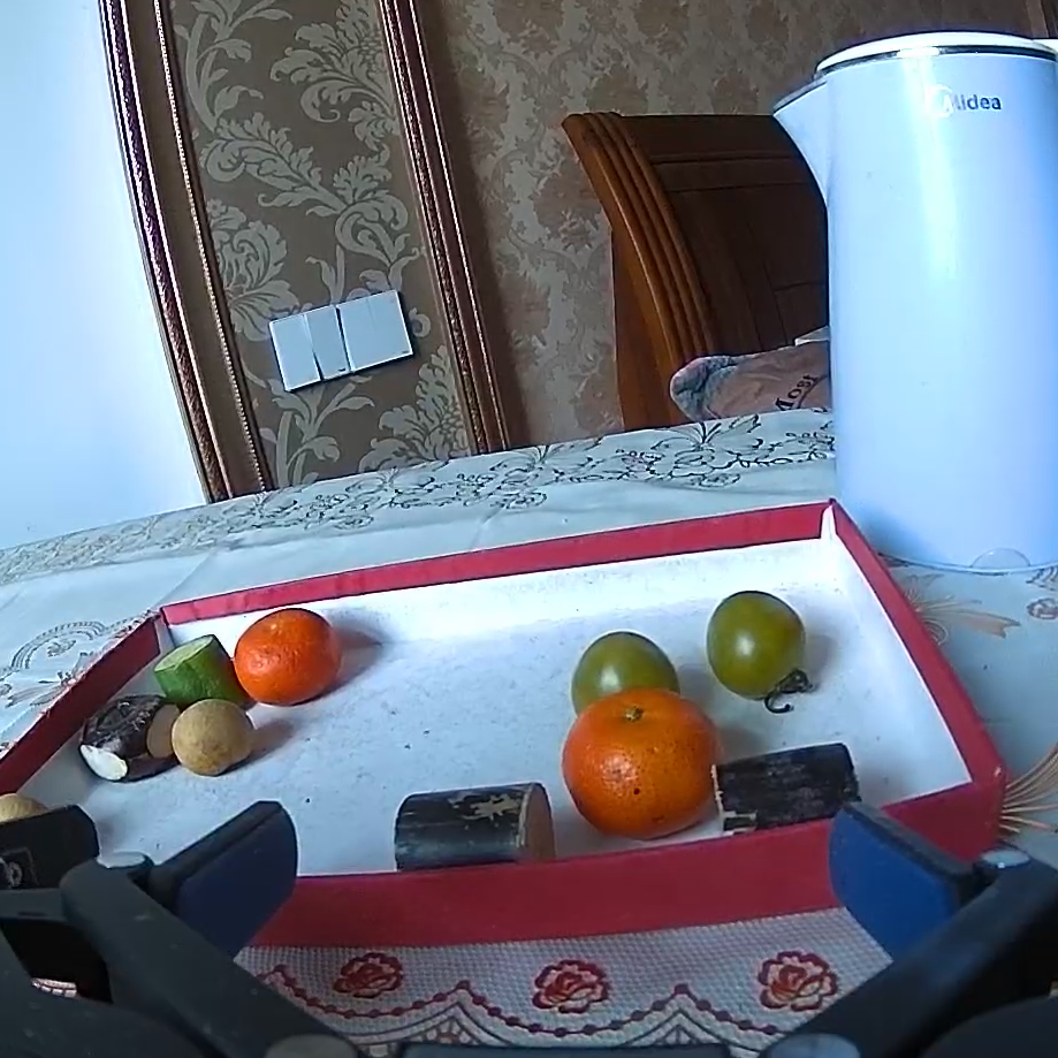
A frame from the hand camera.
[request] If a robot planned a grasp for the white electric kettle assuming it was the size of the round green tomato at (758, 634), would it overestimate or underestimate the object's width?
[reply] underestimate
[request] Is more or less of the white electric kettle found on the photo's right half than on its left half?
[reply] more
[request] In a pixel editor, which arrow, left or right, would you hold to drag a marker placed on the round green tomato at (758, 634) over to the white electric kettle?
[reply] right
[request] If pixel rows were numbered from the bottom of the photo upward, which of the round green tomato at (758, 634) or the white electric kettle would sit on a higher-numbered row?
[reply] the white electric kettle
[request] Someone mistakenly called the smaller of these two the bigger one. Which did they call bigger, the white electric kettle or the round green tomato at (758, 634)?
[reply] the round green tomato
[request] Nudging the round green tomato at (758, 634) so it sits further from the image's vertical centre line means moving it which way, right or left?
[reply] right
